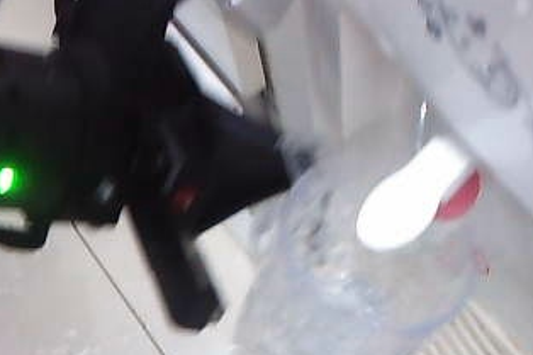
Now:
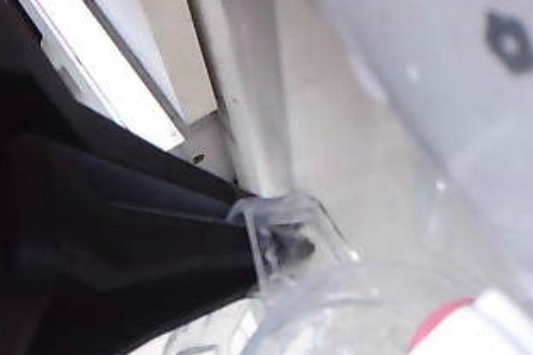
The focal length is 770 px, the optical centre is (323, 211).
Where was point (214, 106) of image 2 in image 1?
[264, 83]
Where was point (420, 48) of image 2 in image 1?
[402, 25]
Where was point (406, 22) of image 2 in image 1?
[397, 16]
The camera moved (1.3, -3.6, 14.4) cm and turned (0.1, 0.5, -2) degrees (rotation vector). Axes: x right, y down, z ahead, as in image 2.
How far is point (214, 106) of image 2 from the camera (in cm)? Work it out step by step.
Same point in image 1: (264, 83)
Lens distortion: small
Without the rotation = (264, 83) rotated by (-0.1, -0.5, 2) degrees = (262, 82)
Disparity in x = 262 - 214 = 48 px
Pixels from centre = 262 - 323 = -61 px
Depth = (focal length * move right - pixels from centre * move ahead) / disparity = (770 * 1.3 - (-61) * 14.4) / 48 = (1001 - (-878.4)) / 48 = 1879.4 / 48 = 39.2 cm
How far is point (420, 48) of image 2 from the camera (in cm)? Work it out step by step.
Same point in image 1: (402, 25)
Lens distortion: small
Without the rotation = (402, 25) rotated by (-0.1, -0.5, 2) degrees = (402, 29)
Disparity in y = 29 - 48 = -19 px
Pixels from centre = 29 - 211 = -182 px
Depth = (focal length * move down - pixels from centre * move ahead) / disparity = (770 * (-3.6) - (-182) * 14.4) / (-19) = (-2772 - (-2620.8)) / (-19) = -151.2 / (-19) = 8.0 cm
